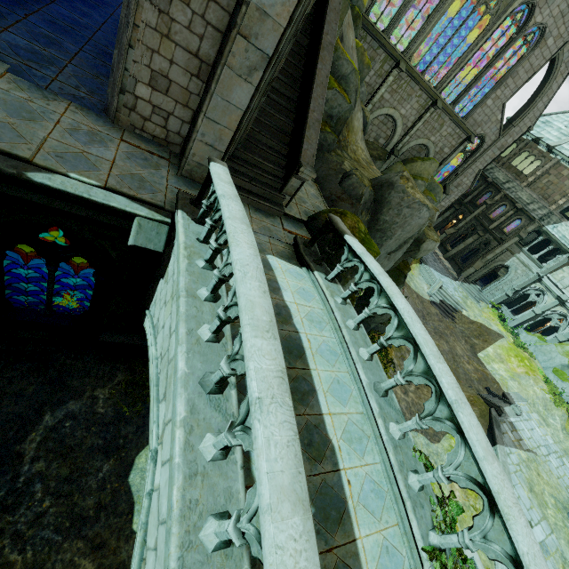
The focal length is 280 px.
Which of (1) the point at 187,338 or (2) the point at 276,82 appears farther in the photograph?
(2) the point at 276,82

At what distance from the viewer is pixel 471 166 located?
28828 mm

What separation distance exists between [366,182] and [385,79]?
49.6ft

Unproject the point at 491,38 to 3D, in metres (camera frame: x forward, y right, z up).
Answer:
(25.69, 18.66, 22.20)

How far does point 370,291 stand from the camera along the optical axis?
15.9 meters

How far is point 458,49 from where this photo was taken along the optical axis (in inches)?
1117

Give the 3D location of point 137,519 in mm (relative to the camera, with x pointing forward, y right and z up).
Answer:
(7410, -3832, -6125)

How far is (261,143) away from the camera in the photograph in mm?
8102

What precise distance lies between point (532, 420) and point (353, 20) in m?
29.3

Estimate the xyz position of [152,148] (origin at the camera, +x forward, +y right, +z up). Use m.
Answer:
(6.93, -3.22, 3.32)

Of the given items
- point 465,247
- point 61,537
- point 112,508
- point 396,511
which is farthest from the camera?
point 465,247

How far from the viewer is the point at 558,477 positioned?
18.4 metres

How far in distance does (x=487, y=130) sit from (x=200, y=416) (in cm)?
3398

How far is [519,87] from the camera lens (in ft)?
77.3

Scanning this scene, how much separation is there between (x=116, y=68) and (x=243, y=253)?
19.6 feet

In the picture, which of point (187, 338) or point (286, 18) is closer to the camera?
point (187, 338)

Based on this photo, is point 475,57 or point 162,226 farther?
point 475,57

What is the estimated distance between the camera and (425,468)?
176 inches

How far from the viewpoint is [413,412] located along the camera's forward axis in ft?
53.5

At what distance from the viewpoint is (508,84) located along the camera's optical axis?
2323cm

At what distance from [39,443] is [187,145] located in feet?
27.0

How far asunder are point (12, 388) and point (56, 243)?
14.8 ft

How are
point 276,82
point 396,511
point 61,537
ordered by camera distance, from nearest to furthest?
point 396,511 < point 61,537 < point 276,82
